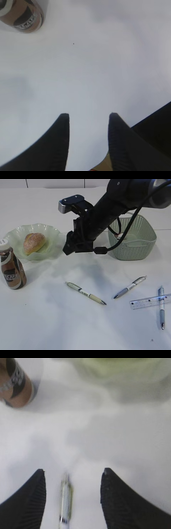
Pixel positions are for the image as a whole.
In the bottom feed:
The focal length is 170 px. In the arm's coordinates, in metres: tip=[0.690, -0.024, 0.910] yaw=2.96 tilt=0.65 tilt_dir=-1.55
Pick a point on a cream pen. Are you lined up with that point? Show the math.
Cream pen: pixel (65, 500)
Spot straight below the gripper: (84, 473)
Gap right in the picture ~ -0.023 m
Gap up in the picture ~ -0.034 m
Picture right, in the arm's axes = (cos(yaw), sin(yaw)) = (cos(2.96), sin(2.96)) = (-0.984, 0.181)
Picture up, in the arm's axes = (-sin(yaw), cos(yaw)) = (-0.181, -0.984)
Move = gap right * picture right + gap up * picture up = -0.023 * (-0.984, 0.181) + (-0.034) * (-0.181, -0.984) = (0.029, 0.029) m
New position = tip + move = (0.690, -0.024) + (0.029, 0.029) = (0.719, 0.005) m
Distance to move = sqrt(0.029**2 + 0.029**2) = 0.041 m
Lined up (within 0.02 m)? 0.041 >= 0.02, so no
